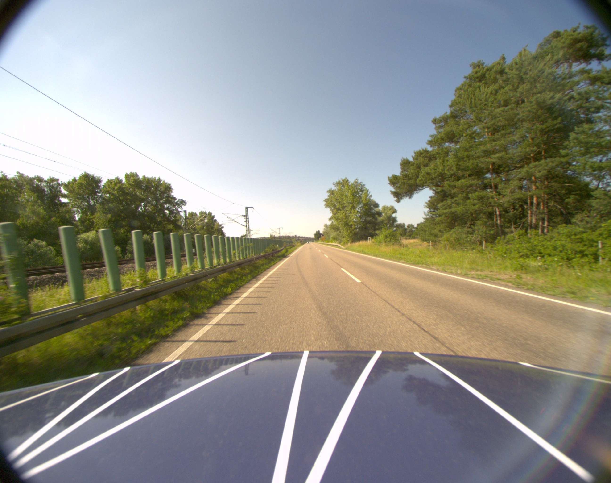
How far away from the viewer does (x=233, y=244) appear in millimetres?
10648

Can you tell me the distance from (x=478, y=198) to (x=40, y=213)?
6204 cm

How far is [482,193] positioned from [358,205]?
49.9 metres

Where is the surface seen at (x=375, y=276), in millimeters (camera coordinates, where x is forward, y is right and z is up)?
(9567, 3058, -1437)

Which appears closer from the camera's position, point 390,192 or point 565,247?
point 565,247

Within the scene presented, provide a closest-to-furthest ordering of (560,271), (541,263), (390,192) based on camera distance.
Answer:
(560,271), (541,263), (390,192)

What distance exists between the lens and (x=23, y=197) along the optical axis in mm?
39854

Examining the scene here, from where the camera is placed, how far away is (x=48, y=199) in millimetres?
47933

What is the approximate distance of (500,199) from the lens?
13359mm

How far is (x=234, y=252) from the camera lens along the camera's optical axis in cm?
1067

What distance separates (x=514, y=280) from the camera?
7.94 metres

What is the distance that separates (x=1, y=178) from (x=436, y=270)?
2974 inches

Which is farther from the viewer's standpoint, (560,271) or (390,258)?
(390,258)

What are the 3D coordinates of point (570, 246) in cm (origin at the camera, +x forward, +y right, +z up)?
(814, 1001, -11)

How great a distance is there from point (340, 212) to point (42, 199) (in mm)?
72373

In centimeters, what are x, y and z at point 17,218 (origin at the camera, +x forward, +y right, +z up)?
(4238, -5707, 508)

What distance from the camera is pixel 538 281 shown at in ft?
23.9

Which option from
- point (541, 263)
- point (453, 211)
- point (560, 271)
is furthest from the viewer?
point (453, 211)

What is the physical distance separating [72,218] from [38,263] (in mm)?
30516

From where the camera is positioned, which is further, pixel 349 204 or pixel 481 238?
pixel 349 204

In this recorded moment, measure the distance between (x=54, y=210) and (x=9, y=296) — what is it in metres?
72.1

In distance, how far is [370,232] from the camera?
69686 mm

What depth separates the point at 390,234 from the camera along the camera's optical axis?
89.2ft
